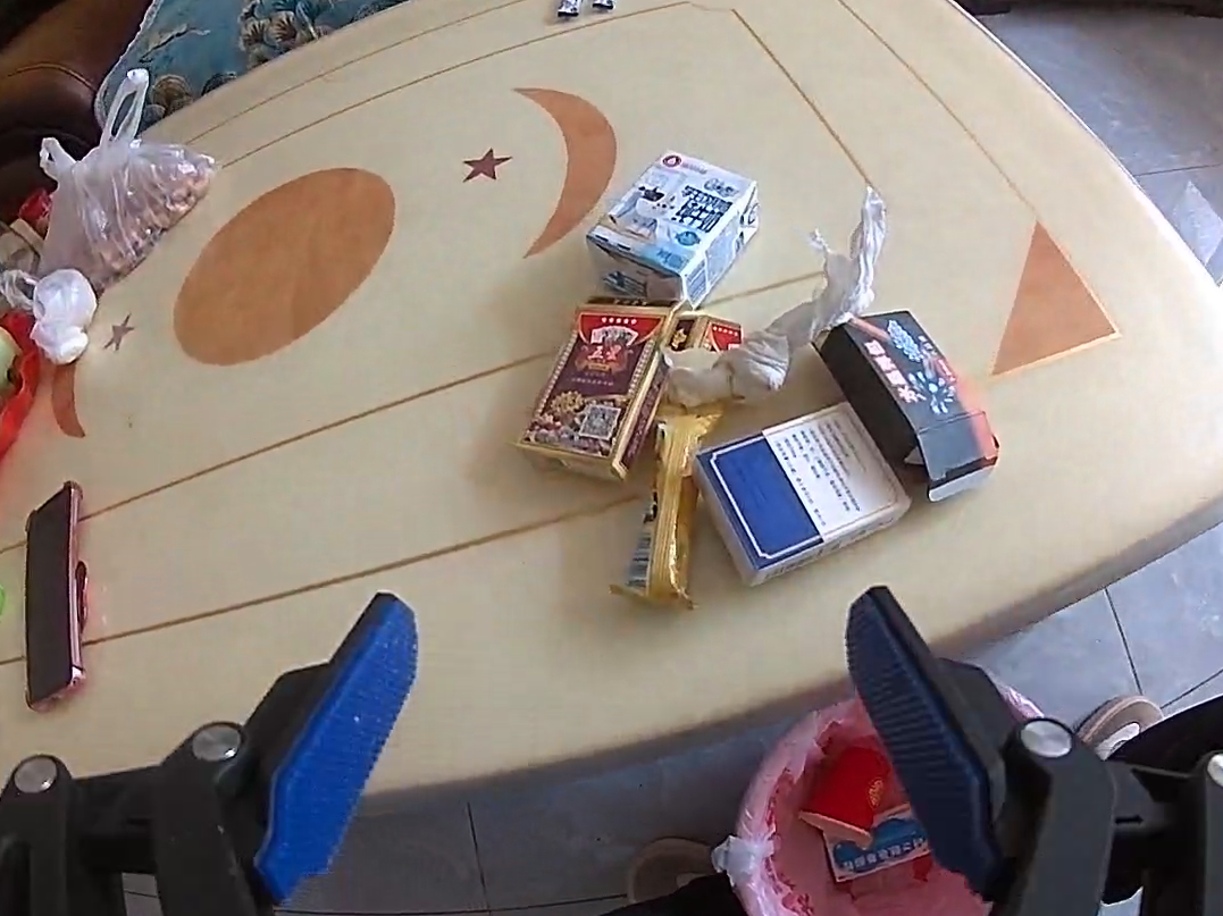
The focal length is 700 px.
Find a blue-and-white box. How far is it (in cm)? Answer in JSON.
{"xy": [810, 486], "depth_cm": 30.5}
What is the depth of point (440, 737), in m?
0.30
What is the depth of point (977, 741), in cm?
7.1
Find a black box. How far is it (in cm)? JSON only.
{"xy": [893, 374], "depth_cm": 31.3}
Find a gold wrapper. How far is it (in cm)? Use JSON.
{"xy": [659, 563], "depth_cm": 30.3}
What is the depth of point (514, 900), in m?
0.65
